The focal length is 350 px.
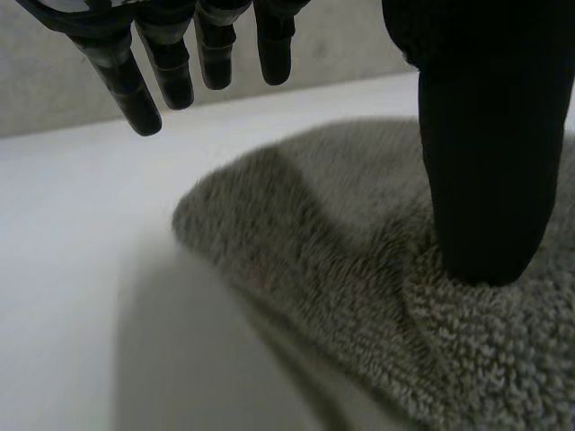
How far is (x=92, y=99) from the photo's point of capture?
0.591 metres

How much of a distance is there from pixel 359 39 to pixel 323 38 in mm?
79

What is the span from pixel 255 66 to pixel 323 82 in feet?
0.475

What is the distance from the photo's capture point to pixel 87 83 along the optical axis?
1.900 feet

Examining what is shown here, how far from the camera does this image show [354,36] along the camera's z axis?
0.697 metres

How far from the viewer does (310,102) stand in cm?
62.9

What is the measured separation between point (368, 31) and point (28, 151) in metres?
0.635

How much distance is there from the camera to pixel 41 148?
0.512 m

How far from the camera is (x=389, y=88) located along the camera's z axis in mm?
683

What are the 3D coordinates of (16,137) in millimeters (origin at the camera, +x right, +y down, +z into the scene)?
(-439, -131, 565)

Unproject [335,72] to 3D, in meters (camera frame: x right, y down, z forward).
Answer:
(0.096, -0.298, 0.716)

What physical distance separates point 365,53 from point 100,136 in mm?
527

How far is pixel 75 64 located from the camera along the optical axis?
562 millimetres

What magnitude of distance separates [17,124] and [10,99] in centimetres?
3.9

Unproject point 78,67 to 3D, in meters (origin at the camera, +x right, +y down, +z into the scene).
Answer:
(-0.340, -0.245, 0.566)

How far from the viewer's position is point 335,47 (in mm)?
693

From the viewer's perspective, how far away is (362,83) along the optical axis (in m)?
0.718

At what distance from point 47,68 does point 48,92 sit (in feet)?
0.116
